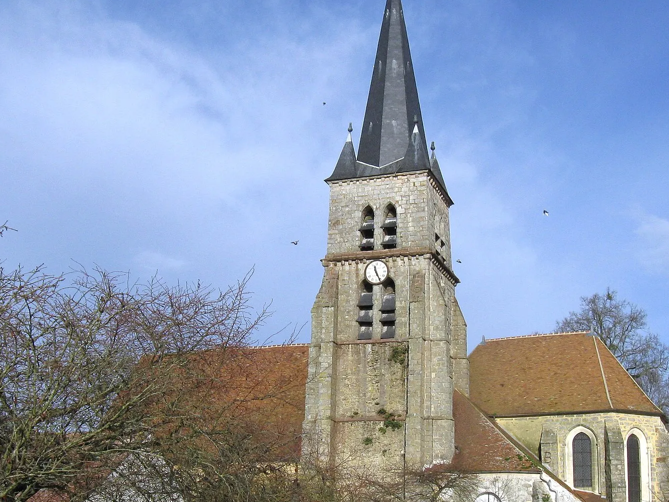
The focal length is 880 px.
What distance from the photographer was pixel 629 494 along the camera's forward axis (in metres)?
31.4

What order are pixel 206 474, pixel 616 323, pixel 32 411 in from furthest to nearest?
pixel 616 323 → pixel 206 474 → pixel 32 411

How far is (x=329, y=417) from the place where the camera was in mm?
28532

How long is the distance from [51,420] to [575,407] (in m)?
26.6

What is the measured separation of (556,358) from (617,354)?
9.35m

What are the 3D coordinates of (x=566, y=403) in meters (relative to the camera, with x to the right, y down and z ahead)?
(8.57, 5.61, 32.31)

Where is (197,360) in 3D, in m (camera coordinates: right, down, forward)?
(-2.19, 1.75, 14.10)

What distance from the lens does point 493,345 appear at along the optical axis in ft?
120

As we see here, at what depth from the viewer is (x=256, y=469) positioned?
14.1 meters

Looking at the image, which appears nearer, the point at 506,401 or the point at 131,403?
the point at 131,403

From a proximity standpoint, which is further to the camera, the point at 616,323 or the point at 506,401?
the point at 616,323

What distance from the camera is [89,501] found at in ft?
42.6

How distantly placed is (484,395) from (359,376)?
23.6ft

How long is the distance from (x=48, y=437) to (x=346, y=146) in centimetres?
2680

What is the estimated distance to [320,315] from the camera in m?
30.1

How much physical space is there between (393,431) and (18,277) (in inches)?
827

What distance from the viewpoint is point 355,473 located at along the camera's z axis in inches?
1070

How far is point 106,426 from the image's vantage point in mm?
7452

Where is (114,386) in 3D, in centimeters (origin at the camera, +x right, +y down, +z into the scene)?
(-203, 125, 813)

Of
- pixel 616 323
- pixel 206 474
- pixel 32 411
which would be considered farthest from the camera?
pixel 616 323

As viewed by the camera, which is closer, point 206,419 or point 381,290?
point 206,419

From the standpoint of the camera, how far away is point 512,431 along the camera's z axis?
33.0 meters

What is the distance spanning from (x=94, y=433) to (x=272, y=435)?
968 centimetres
